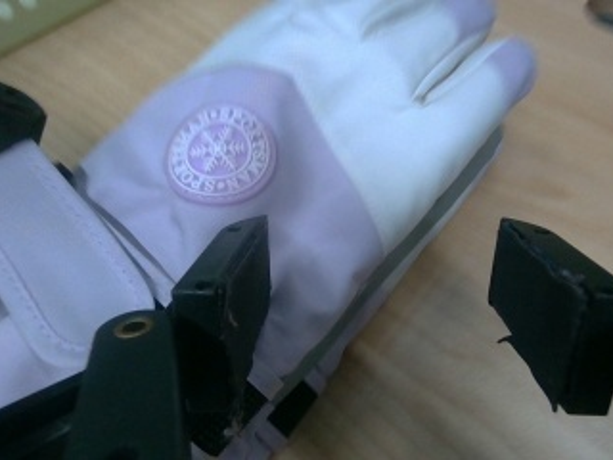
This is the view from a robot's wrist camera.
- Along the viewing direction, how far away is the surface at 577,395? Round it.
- Maybe 0.07 m.
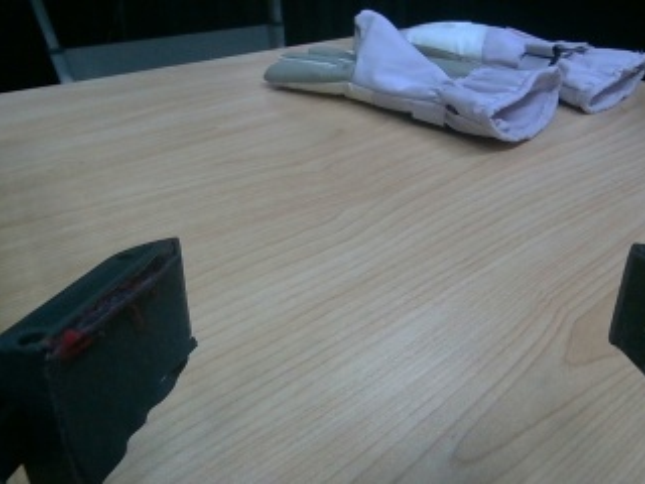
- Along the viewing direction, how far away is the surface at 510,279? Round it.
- Maybe 0.19 m.
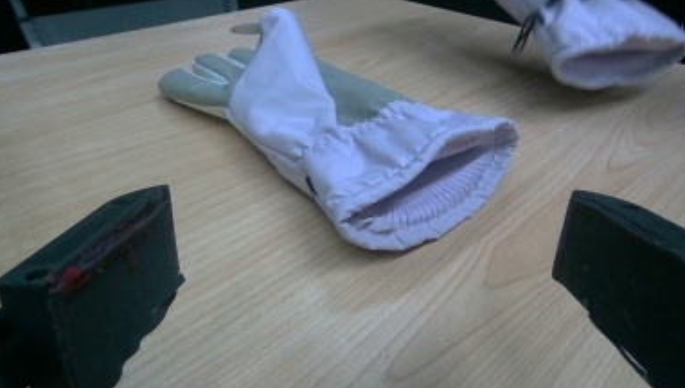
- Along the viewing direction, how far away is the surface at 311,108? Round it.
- Maybe 0.21 m.
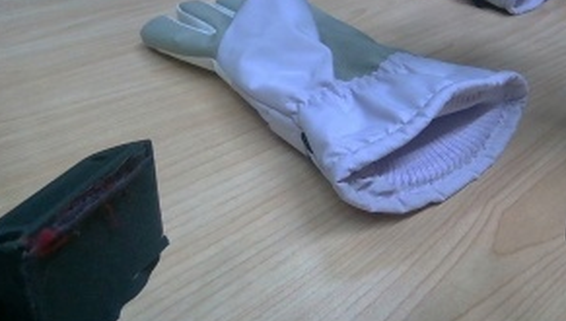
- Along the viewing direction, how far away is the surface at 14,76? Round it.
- Maybe 0.29 m.
